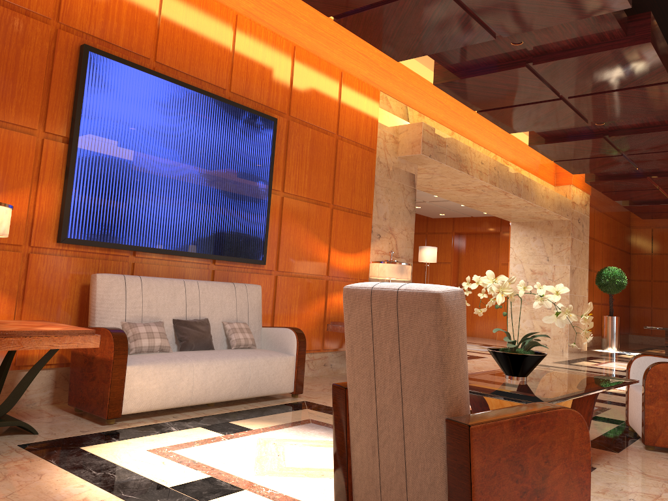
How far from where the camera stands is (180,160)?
15.8ft

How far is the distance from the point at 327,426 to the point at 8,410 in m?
1.95

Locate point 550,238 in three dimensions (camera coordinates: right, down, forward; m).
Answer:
(4.62, 0.24, 12.32)

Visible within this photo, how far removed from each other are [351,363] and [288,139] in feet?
13.4

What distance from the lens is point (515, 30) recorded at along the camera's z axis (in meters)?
5.03

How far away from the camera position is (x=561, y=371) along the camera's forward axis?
3.89m

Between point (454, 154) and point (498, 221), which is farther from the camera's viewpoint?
point (498, 221)

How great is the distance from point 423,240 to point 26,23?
12.8 metres

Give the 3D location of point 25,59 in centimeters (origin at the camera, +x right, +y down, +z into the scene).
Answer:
(-210, -114, 392)

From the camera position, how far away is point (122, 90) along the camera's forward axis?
4.42 metres

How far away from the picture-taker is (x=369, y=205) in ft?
23.0

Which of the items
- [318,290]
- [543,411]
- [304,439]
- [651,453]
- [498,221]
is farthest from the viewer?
[498,221]

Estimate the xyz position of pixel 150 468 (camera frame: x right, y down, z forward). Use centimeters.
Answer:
(-90, 118, 283)

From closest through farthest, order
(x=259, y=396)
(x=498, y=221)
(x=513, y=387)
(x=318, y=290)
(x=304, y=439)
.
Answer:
1. (x=513, y=387)
2. (x=304, y=439)
3. (x=259, y=396)
4. (x=318, y=290)
5. (x=498, y=221)

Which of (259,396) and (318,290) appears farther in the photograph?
(318,290)

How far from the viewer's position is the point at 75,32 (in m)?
4.22

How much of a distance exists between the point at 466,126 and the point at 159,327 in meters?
6.42

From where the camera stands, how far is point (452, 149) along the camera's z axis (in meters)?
8.03

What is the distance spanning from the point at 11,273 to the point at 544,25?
14.9 ft

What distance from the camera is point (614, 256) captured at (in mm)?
16119

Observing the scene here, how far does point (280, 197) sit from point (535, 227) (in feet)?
27.4

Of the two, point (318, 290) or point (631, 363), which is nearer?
point (631, 363)

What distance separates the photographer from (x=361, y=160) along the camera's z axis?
22.6 ft
